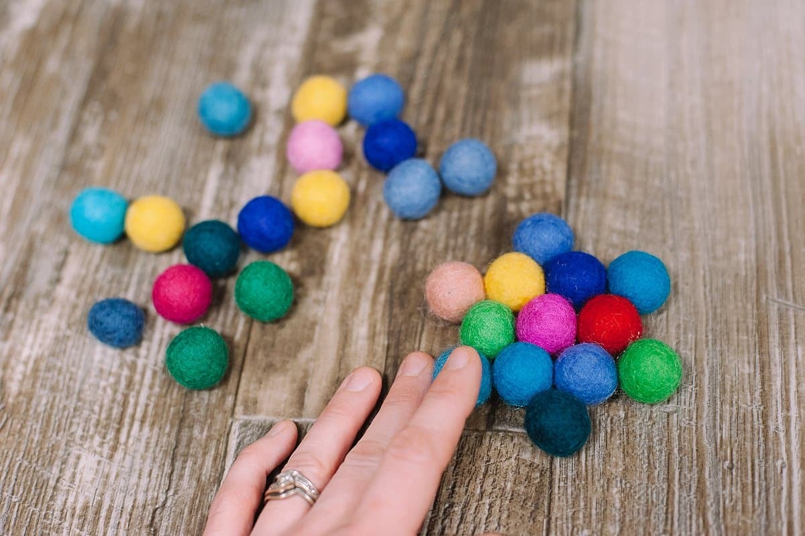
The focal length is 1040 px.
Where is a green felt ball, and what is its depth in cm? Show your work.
Location: (649, 371)
Edge pixels: (626, 348), (672, 393)
Span in pixels = √((672 - 626)² + (393 - 348)²) = 64 px
True span ≈ 2.3 cm
Depth = focal length · true span / span in pixels = 1040 · 2.3 / 64 = 37.4 cm
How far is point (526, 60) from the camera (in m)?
0.479
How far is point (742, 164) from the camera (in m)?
0.432
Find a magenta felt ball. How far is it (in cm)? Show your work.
Location: (547, 323)
Edge pixels: (516, 316), (575, 330)
Span in pixels = √((575 - 516)² + (330 - 316)²) = 61 px
True span ≈ 2.2 cm
Depth = focal length · true span / span in pixels = 1040 · 2.2 / 61 = 37.5 cm
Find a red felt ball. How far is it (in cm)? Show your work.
Location: (609, 323)
Edge pixels: (579, 318), (642, 329)
Span in pixels = √((642 - 579)² + (329 - 318)²) = 64 px
True span ≈ 2.3 cm
Depth = focal length · true span / span in pixels = 1040 · 2.3 / 64 = 37.4 cm
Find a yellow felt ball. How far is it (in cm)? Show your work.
Location: (514, 279)
Edge pixels: (484, 283), (544, 277)
Span in pixels = √((544 - 484)² + (283 - 277)²) = 60 px
True span ≈ 2.3 cm
Depth = focal length · true span / span in pixels = 1040 · 2.3 / 60 = 39.9 cm
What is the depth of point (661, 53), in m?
0.473
